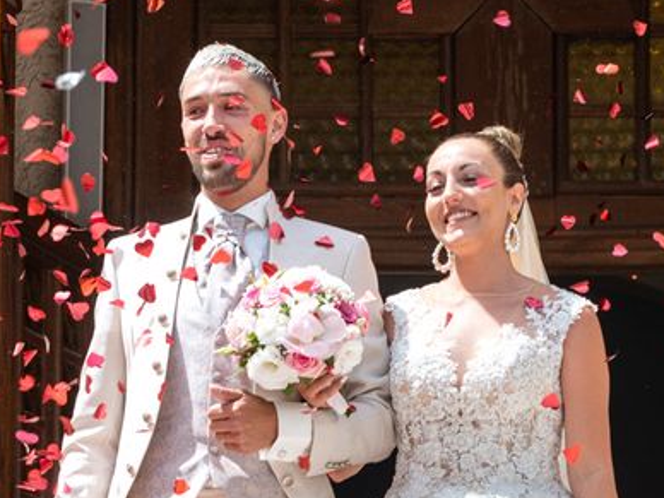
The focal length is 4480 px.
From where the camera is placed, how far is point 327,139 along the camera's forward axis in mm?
15068

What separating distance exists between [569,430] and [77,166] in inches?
195

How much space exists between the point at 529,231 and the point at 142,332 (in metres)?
1.81

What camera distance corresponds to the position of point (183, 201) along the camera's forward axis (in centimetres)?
1488

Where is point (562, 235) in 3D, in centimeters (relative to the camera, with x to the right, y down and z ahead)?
(76, -5, 1484)

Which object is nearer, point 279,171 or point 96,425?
point 96,425

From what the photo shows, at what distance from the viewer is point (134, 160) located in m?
14.9

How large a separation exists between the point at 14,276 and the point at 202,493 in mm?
3881

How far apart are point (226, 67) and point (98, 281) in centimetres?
55

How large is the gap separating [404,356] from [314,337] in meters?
1.14

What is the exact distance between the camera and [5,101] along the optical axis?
41.7ft

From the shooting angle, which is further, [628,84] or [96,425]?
[628,84]

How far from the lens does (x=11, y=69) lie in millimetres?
13164

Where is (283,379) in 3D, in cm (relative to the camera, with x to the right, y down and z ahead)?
(-10, 26, 906)

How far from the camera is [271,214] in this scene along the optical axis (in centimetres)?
984

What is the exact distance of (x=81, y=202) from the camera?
14755 millimetres

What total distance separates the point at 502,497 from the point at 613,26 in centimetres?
515

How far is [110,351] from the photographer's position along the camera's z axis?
9693 millimetres

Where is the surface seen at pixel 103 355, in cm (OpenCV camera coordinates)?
(-49, 23, 969)

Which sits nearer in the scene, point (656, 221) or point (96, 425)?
point (96, 425)

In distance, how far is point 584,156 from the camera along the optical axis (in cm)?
1505
